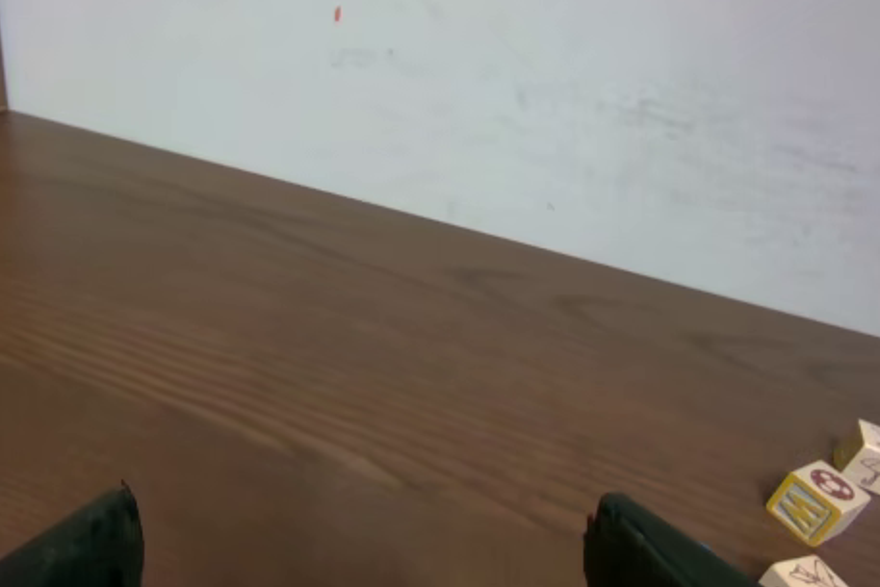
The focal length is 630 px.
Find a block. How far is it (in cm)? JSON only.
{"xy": [817, 503], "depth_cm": 32.8}
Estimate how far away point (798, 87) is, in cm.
48.9
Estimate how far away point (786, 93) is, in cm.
49.2
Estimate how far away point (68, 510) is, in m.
0.28
